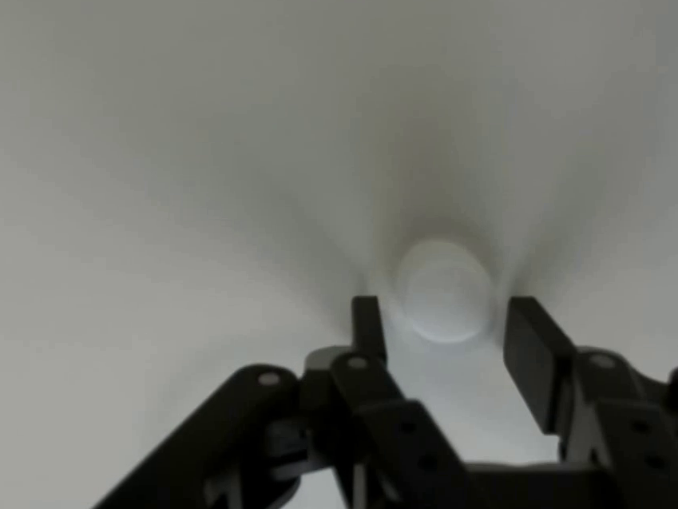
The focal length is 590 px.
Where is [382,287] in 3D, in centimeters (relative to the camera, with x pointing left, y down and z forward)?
(-1.2, 0.9, 16.6)

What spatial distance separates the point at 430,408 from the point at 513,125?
8.4cm

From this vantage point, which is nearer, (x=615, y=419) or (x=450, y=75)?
(x=615, y=419)

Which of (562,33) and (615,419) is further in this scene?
(562,33)

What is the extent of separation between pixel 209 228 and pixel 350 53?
6.1 centimetres

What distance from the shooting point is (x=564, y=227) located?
160 mm

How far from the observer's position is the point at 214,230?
16.7 centimetres

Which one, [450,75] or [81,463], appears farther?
[81,463]

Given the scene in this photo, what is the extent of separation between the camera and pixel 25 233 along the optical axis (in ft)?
0.560

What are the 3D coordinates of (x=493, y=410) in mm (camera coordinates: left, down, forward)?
(-45, 46, 171)

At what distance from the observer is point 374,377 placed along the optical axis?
11.9cm

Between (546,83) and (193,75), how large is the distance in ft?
0.304

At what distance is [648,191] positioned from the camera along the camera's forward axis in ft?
0.513

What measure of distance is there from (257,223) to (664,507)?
0.118m

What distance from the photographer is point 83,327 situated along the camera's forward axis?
0.175 m

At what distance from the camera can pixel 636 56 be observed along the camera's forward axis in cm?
15.0

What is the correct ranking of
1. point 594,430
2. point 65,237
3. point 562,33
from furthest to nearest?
point 65,237, point 562,33, point 594,430

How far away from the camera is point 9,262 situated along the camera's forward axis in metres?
0.173

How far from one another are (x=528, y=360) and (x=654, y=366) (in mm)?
44

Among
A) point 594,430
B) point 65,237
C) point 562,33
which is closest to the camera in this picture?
point 594,430

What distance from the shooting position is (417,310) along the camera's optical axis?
0.537 ft

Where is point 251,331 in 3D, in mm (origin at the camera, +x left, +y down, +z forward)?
(26, 23, 172)
